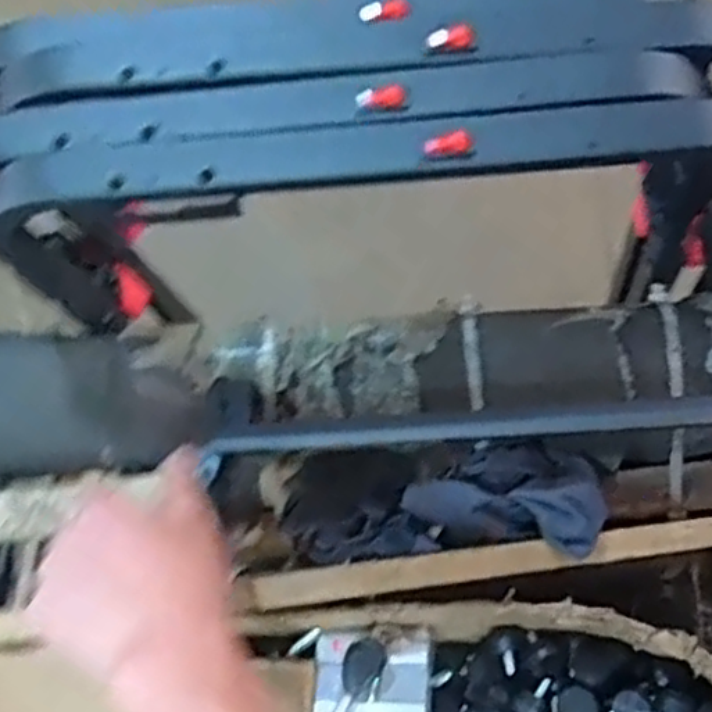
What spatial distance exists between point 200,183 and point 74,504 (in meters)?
0.337

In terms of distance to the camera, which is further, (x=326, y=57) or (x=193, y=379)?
(x=193, y=379)

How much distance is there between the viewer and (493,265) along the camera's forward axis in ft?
4.904

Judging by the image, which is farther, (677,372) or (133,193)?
(677,372)

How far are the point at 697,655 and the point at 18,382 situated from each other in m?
0.517

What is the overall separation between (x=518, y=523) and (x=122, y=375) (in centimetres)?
30.3

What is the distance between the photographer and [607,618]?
2.015 ft

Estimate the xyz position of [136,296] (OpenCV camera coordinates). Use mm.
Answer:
(-174, -44, 790)

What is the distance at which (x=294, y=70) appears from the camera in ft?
1.840

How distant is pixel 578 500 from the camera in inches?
23.78

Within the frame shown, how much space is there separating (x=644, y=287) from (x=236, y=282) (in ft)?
2.993

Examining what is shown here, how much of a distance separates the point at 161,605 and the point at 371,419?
0.697 ft

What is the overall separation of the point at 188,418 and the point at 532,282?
0.911 meters

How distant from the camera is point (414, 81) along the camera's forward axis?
55.1cm

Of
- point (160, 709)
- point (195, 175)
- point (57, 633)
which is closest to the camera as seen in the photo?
point (160, 709)

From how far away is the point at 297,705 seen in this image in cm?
64.3

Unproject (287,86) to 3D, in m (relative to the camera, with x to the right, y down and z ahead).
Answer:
(-0.036, -0.148, 0.560)

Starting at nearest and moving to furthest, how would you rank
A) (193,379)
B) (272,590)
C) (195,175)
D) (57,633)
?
(57,633), (195,175), (272,590), (193,379)

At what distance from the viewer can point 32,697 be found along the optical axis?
0.639 meters

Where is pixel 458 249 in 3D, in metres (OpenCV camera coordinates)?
(0.165, -0.164, 1.496)

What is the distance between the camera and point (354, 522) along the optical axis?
0.656 metres

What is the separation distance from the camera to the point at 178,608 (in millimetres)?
480

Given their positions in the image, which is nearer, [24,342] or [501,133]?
[501,133]
